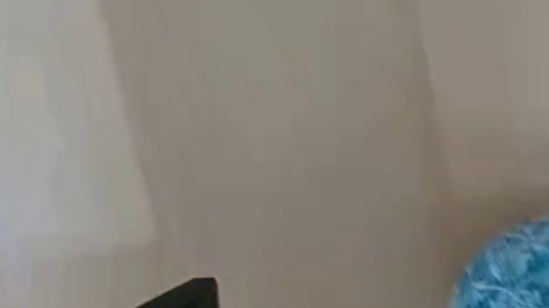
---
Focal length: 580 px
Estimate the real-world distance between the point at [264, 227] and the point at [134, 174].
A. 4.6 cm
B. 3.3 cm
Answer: A.
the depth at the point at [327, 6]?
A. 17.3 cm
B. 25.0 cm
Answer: A.
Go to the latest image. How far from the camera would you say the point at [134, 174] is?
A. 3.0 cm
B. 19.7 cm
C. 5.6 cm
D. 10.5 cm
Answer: B.
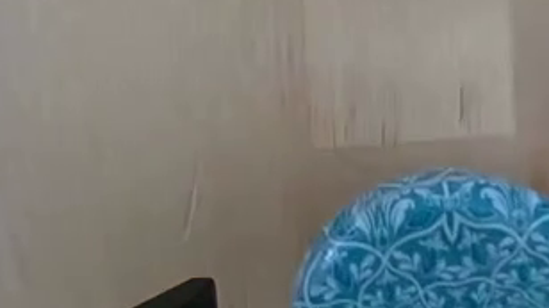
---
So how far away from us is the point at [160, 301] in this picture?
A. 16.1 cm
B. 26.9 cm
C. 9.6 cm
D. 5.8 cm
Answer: C.
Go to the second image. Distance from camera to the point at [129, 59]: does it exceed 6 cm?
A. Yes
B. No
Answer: A.
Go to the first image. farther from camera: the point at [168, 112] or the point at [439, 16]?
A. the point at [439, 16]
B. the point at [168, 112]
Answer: B.
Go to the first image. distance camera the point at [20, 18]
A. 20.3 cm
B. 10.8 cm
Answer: A.
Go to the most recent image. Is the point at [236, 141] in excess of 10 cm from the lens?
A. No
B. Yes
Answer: B.
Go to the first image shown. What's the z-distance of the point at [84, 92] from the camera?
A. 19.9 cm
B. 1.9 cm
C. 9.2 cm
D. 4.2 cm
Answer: A.
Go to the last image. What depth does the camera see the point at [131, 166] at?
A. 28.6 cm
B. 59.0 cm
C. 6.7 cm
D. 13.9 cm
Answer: D.
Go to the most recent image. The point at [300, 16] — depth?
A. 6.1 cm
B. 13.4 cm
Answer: B.
